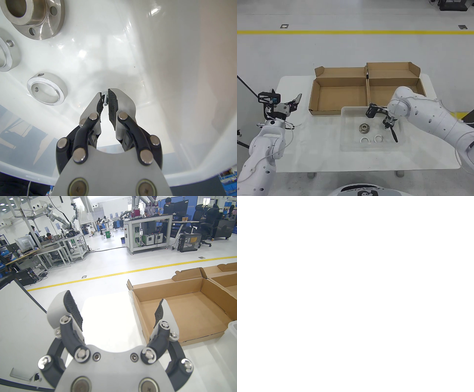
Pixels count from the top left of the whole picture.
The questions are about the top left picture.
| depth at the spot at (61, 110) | 16 centimetres |
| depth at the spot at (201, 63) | 10 centimetres |
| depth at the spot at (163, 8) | 7 centimetres |
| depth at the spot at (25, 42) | 9 centimetres |
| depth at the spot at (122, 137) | 9 centimetres |
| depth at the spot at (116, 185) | 4 centimetres |
